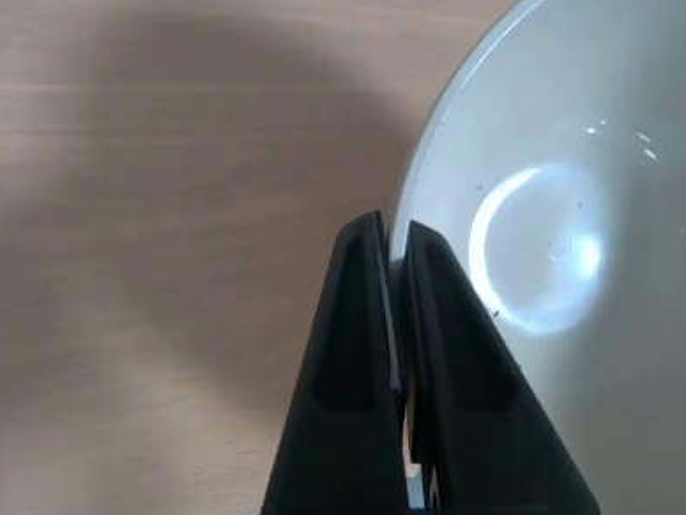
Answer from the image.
distance from camera to the surface at <4, 183>: 0.17 m
Distance (the surface at <540, 342>, the surface at <4, 183>): 0.17 m
how much farther the surface at <234, 92> is than the surface at <142, 496>: 0.07 m
distance camera to the surface at <96, 400>: 0.15 m
the surface at <170, 360>/the surface at <419, 291> closer to camera: the surface at <419, 291>
distance the surface at <419, 291> to the surface at <142, 496>: 0.10 m
